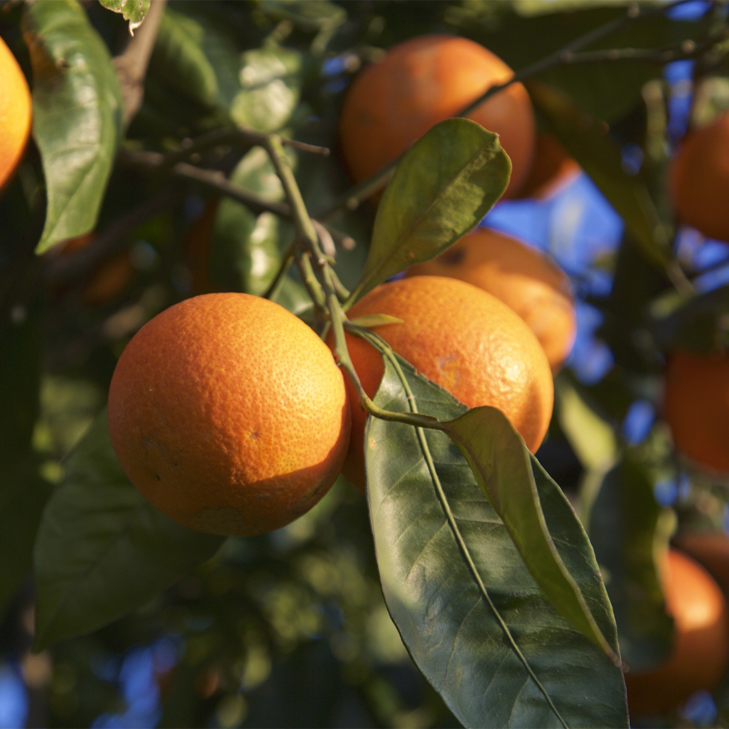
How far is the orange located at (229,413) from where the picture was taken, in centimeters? 34.1
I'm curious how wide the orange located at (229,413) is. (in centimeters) 7.4
